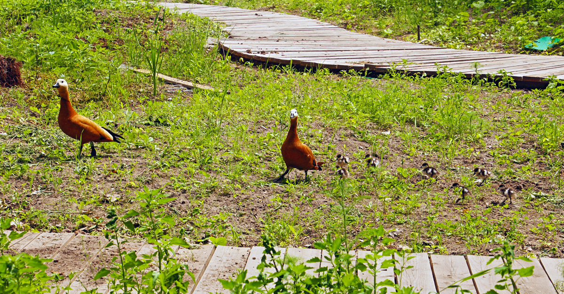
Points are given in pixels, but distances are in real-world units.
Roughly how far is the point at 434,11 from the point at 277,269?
20308 millimetres

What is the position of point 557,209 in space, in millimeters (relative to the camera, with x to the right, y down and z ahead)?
(2357, 533, 8203)

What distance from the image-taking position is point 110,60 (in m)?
15.5

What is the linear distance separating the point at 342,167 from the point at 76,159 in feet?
8.31

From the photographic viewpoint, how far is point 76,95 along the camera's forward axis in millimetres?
12602

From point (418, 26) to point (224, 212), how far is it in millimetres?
13950

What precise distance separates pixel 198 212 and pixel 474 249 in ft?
7.49

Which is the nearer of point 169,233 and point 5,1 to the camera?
point 169,233

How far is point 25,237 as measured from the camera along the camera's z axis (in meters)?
6.58

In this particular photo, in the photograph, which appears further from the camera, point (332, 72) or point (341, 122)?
point (332, 72)

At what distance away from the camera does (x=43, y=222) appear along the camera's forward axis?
24.1ft

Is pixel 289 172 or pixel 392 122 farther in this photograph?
pixel 392 122

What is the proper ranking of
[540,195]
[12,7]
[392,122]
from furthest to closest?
1. [12,7]
2. [392,122]
3. [540,195]

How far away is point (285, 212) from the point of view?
798cm

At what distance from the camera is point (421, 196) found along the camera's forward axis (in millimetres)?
8687

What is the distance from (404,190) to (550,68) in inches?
329

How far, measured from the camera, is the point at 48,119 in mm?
11297

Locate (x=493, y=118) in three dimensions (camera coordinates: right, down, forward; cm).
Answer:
(282, -39, 1278)

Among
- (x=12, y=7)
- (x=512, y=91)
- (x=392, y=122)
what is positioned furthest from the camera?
(x=12, y=7)

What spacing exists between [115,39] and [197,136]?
23.8 ft

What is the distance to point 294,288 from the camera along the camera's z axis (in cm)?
411

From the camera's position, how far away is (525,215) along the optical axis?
26.3 feet

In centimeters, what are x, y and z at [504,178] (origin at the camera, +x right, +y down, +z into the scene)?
(219, 31, 944)
